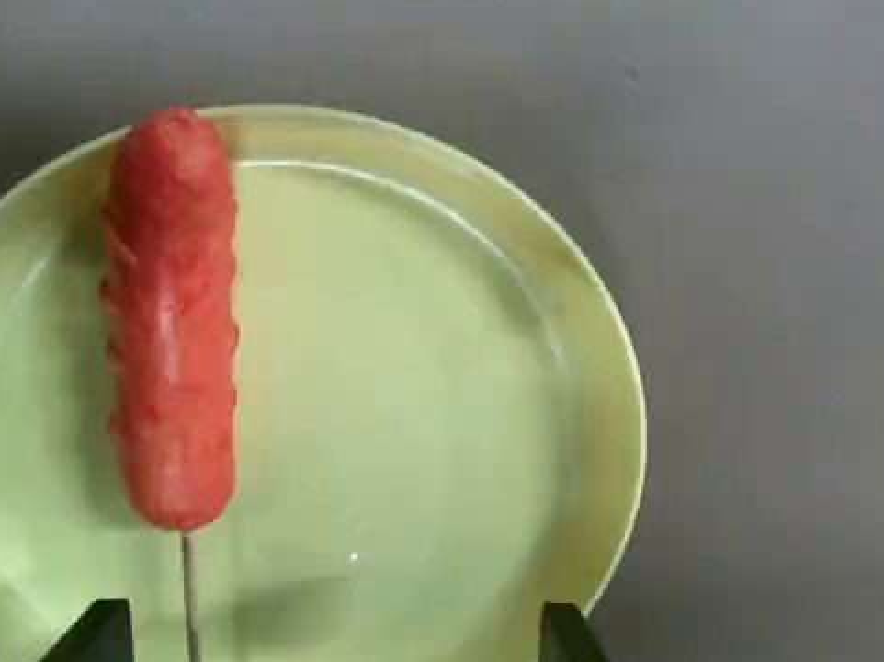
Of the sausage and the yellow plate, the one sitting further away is the yellow plate.
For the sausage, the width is 24 mm.
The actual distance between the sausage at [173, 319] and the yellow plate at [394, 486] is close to 84 mm.
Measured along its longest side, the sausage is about 85 mm.
